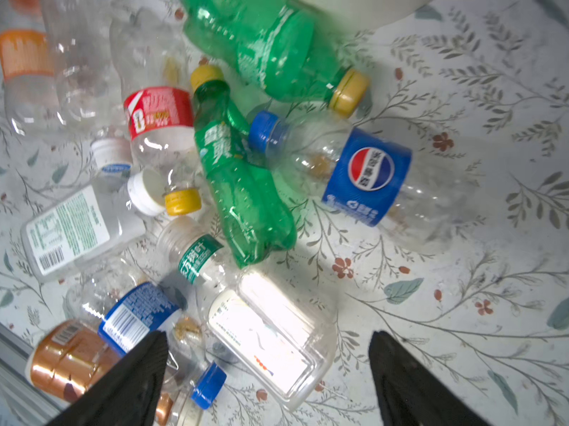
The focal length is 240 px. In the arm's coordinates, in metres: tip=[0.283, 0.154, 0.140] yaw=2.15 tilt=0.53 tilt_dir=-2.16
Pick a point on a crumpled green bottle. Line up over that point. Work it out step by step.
Crumpled green bottle: pixel (239, 192)
Going straight down, the gripper lands at: (298, 268)
Gap right in the picture ≈ -0.033 m
Gap up in the picture ≈ 0.062 m
Picture right, in the arm's axes = (cos(yaw), sin(yaw)) = (cos(2.15), sin(2.15)) = (-0.547, 0.837)
Picture up, in the arm's axes = (-sin(yaw), cos(yaw)) = (-0.837, -0.547)
Move = gap right × picture right + gap up × picture up = -0.033 × (-0.547, 0.837) + 0.062 × (-0.837, -0.547) = (-0.034, -0.062) m
Target = tip + move = (0.283, 0.154) + (-0.034, -0.062) = (0.249, 0.092) m
Length of the move = √((-0.034)² + (-0.062)²) = 0.071 m
Already lined up (within 0.02 m)? 0.071 ≥ 0.02, so no
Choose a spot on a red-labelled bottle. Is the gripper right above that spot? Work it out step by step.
Red-labelled bottle: pixel (157, 114)
Going straight down, the gripper lands at: (298, 268)
Gap right in the picture ≈ -0.102 m
Gap up in the picture ≈ 0.120 m
Picture right, in the arm's axes = (cos(yaw), sin(yaw)) = (cos(2.15), sin(2.15)) = (-0.547, 0.837)
Picture up, in the arm's axes = (-sin(yaw), cos(yaw)) = (-0.837, -0.547)
Move = gap right × picture right + gap up × picture up = -0.102 × (-0.547, 0.837) + 0.120 × (-0.837, -0.547) = (-0.045, -0.151) m
Target = tip + move = (0.283, 0.154) + (-0.045, -0.151) = (0.238, 0.003) m
Length of the move = √((-0.045)² + (-0.151)²) = 0.158 m
Lined up (within 0.02 m)? 0.158 ≥ 0.02, so no
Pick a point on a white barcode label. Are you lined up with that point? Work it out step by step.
White barcode label: pixel (65, 232)
Going straight down, the gripper lands at: (298, 268)
Gap right in the picture ≈ -0.223 m
Gap up in the picture ≈ 0.031 m
Picture right, in the arm's axes = (cos(yaw), sin(yaw)) = (cos(2.15), sin(2.15)) = (-0.547, 0.837)
Picture up, in the arm's axes = (-sin(yaw), cos(yaw)) = (-0.837, -0.547)
Move = gap right × picture right + gap up × picture up = -0.223 × (-0.547, 0.837) + 0.031 × (-0.837, -0.547) = (0.096, -0.204) m
Target = tip + move = (0.283, 0.154) + (0.096, -0.204) = (0.379, -0.050) m
Length of the move = √(0.096² + (-0.204)²) = 0.225 m
Lined up (within 0.02 m)? 0.225 ≥ 0.02, so no
